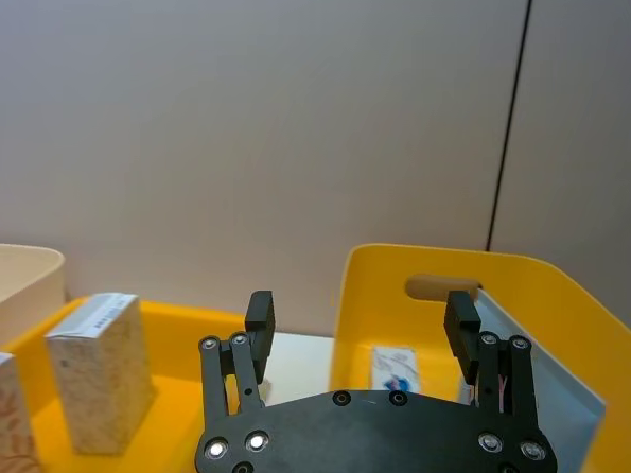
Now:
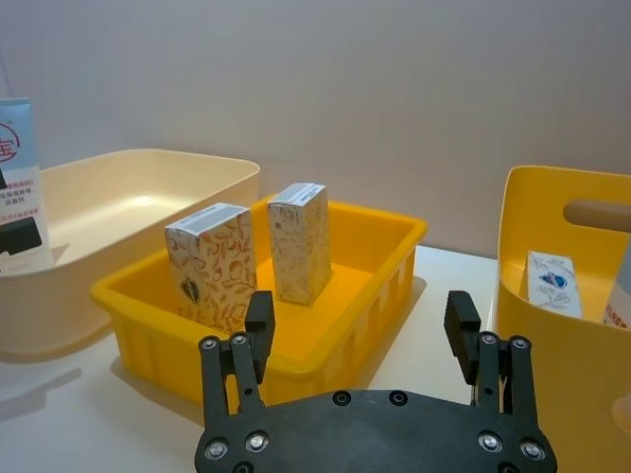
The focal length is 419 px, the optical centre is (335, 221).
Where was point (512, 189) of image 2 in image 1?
[354, 271]
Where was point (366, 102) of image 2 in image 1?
[192, 180]
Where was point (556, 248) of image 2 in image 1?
[402, 325]
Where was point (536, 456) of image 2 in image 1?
on the gripper
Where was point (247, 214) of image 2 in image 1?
[11, 362]
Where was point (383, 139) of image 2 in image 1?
[215, 220]
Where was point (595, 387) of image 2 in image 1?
out of view
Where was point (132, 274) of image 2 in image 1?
out of view
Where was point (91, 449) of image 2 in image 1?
out of view
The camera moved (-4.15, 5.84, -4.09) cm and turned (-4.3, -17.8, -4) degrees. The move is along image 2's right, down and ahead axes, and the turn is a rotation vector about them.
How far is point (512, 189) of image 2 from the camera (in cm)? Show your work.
Match in image 1: (354, 271)
Lens distortion: small
Without the rotation = (354, 271) rotated by (4.3, 17.8, 4) degrees = (487, 247)
Parallax in y = 247 - 189 = 58 px
Pixels from centre = 247 - 221 = 26 px
Depth = (focal length * move down - pixels from centre * move ahead) / parallax = (419 * 5.84 - 26 * (-4.09)) / 58 = (2446.96 - (-106.34)) / 58 = 2553.3 / 58 = 44.0 cm
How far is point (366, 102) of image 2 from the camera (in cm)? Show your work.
Match in image 1: (192, 180)
Lens distortion: small
Without the rotation = (192, 180) rotated by (4.3, 17.8, 4) degrees = (331, 146)
Parallax in y = 146 - 102 = 44 px
Pixels from centre = 146 - 221 = -75 px
Depth = (focal length * move down - pixels from centre * move ahead) / parallax = (419 * 5.84 - (-75) * (-4.09)) / 44 = (2446.96 - 306.75) / 44 = 2140.21 / 44 = 48.6 cm
